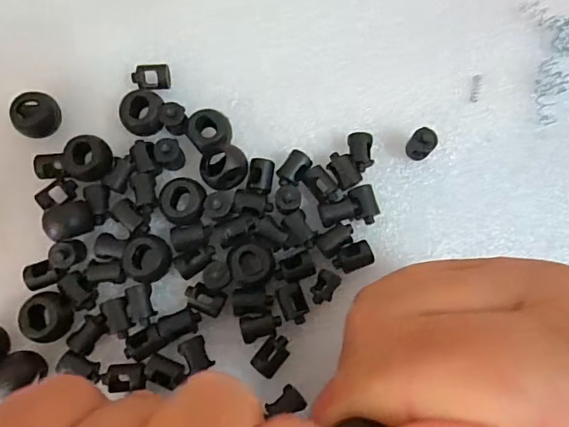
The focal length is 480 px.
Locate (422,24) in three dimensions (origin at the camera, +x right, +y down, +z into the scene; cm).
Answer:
(5.8, -8.0, 20.5)

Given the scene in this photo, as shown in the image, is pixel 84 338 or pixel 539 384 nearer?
pixel 539 384

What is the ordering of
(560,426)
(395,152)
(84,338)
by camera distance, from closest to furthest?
(560,426) < (84,338) < (395,152)

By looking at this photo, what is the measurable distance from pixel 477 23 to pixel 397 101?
0.159 ft

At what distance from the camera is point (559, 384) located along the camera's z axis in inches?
3.42

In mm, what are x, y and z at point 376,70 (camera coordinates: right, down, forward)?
(39, -60, 202)

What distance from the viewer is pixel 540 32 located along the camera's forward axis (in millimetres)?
201

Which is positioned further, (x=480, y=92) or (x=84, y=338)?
(x=480, y=92)

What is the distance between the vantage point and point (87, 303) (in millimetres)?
178

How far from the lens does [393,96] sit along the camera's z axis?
199mm

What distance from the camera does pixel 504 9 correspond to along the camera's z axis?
203mm

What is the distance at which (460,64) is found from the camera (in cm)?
20.1

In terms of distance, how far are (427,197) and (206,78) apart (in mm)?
103

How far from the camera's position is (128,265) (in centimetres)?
17.4

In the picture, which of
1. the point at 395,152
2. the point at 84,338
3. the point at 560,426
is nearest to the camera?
the point at 560,426

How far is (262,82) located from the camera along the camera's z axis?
0.201m

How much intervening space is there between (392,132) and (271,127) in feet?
0.161

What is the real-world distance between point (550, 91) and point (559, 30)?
28mm

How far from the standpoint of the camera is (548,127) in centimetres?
19.5

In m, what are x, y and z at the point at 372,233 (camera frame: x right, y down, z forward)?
(0.035, 0.008, 0.190)

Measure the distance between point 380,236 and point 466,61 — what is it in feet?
0.272

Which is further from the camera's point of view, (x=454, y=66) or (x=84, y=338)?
(x=454, y=66)

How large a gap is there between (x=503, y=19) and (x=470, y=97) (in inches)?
1.47
